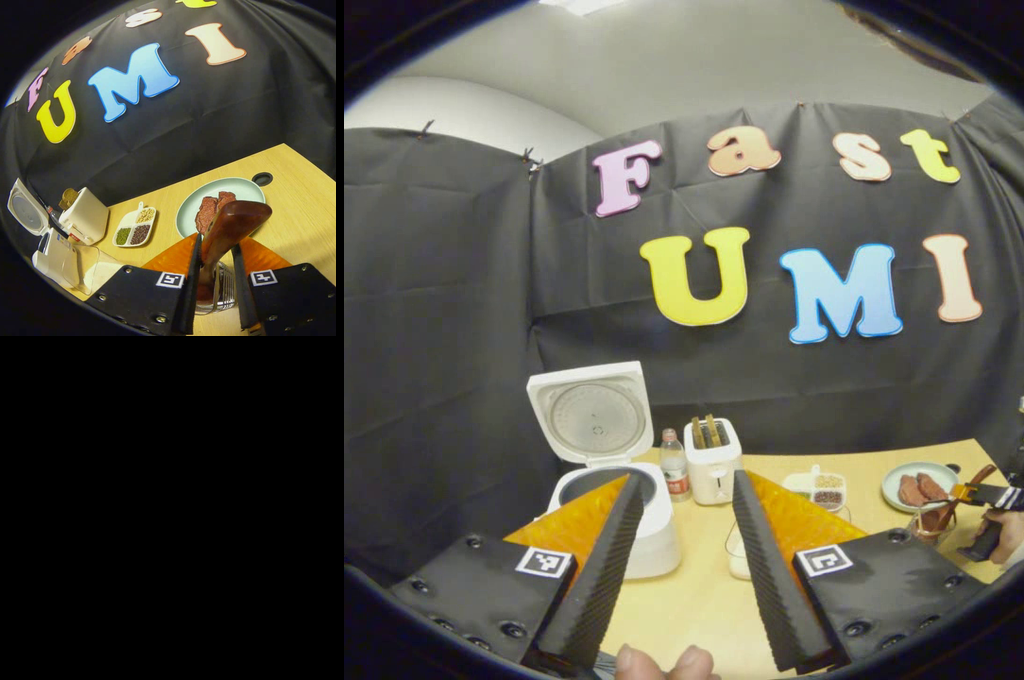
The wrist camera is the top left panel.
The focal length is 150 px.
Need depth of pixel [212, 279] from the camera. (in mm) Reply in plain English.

Pixel [212, 279] is at a depth of 104 mm.

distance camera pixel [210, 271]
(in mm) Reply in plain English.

From the viewpoint of this photo, pixel [210, 271] is 103 mm away.

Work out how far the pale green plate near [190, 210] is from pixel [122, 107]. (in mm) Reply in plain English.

The distance separating the pale green plate near [190, 210] and pixel [122, 107] is roughly 497 mm.

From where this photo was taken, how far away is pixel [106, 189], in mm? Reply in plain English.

The distance between the camera and pixel [106, 189] comes out to 704 mm.

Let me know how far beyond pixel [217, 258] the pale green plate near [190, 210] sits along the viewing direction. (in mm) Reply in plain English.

The depth gap between pixel [217, 258] and the farther pale green plate near [190, 210] is 252 mm.

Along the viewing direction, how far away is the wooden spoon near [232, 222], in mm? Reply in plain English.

The wooden spoon near [232, 222] is at a depth of 65 mm.

